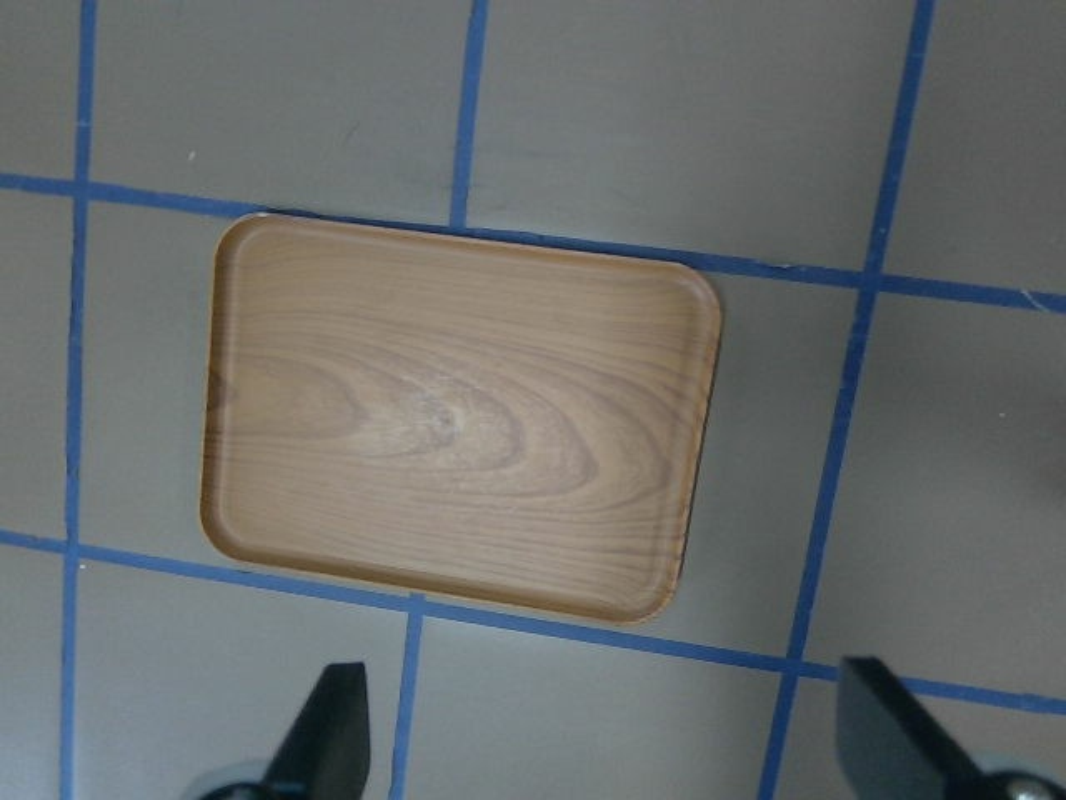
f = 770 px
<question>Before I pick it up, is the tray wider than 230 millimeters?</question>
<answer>yes</answer>
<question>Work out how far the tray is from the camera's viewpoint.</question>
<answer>Close to 483 millimeters.</answer>
